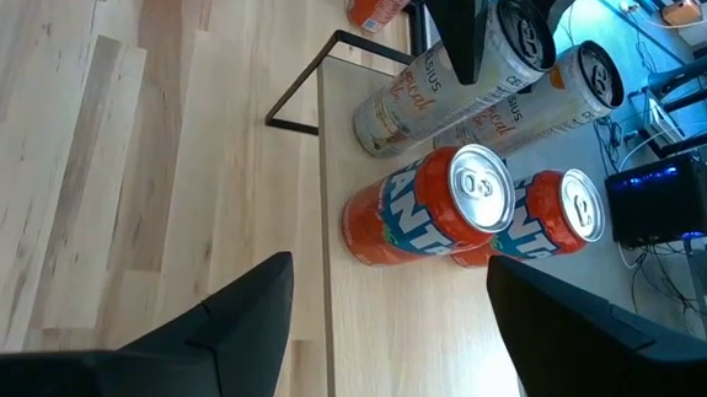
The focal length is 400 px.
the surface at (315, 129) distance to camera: 50.7 cm
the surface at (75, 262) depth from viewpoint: 34.4 cm
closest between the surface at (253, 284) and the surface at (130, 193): the surface at (253, 284)
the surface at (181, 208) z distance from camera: 40.0 cm
